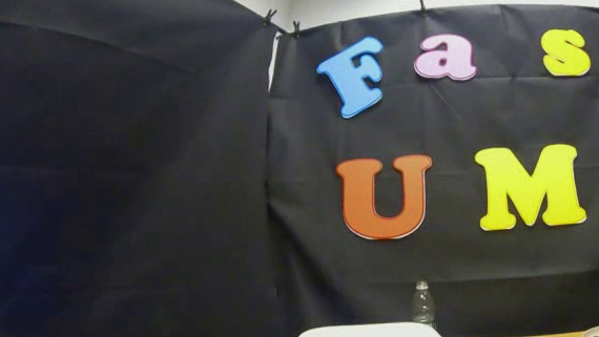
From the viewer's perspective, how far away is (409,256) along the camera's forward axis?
3.072 ft

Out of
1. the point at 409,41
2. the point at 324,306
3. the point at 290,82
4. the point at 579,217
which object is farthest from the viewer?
the point at 290,82

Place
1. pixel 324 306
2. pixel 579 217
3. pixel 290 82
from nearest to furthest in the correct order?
pixel 579 217, pixel 324 306, pixel 290 82

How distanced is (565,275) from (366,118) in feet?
2.917

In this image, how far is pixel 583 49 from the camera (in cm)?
83.1

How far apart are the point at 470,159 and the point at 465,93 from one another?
0.266m

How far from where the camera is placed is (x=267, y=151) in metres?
1.201

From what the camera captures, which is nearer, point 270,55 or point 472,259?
point 472,259

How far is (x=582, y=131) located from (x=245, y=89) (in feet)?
3.846

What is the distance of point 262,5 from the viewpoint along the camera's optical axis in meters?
1.787

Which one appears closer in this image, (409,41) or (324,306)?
(324,306)

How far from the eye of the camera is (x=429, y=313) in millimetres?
670

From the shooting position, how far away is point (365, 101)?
1.159 m

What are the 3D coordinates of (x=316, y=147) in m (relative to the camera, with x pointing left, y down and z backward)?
(-0.058, -0.082, -1.168)

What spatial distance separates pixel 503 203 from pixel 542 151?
0.773ft

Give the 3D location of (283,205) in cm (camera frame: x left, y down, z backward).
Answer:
(5.7, 13.7, -113.0)

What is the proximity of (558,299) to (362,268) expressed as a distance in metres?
0.631

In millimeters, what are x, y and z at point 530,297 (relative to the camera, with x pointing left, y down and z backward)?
(-650, 431, -731)

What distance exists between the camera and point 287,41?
54.13 inches

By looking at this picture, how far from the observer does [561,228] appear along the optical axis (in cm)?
74.4

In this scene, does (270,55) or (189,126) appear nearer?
(189,126)

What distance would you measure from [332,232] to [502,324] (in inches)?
24.95

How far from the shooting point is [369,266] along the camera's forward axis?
3.208 feet
